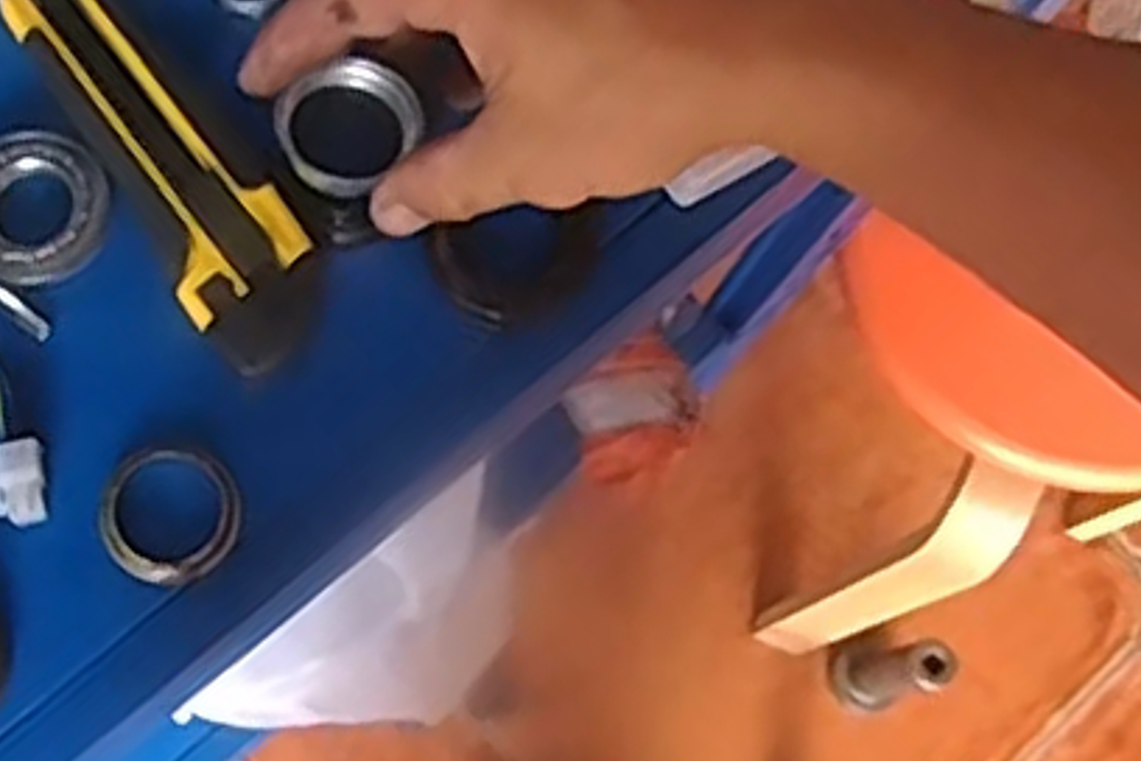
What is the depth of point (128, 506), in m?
0.419
